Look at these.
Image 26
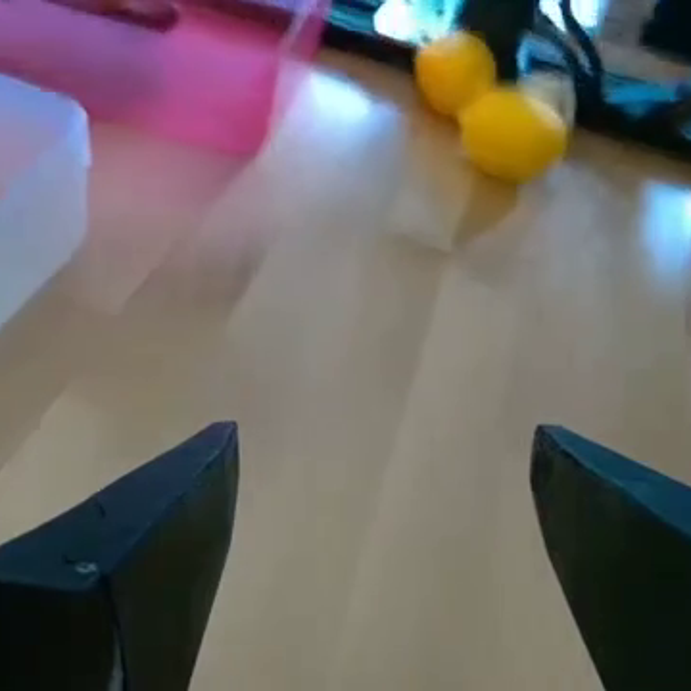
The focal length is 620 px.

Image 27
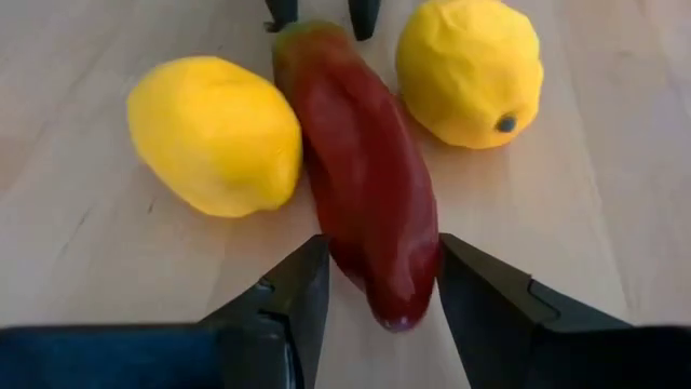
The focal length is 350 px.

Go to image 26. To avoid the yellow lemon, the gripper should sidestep left.
